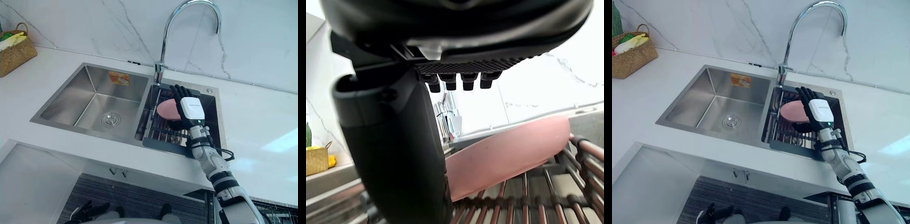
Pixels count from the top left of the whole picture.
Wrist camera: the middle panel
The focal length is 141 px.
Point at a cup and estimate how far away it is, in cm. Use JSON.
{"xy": [506, 154], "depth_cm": 11.7}
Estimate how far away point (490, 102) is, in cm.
42.1
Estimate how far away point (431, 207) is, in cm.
7.1
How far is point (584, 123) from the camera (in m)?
0.203
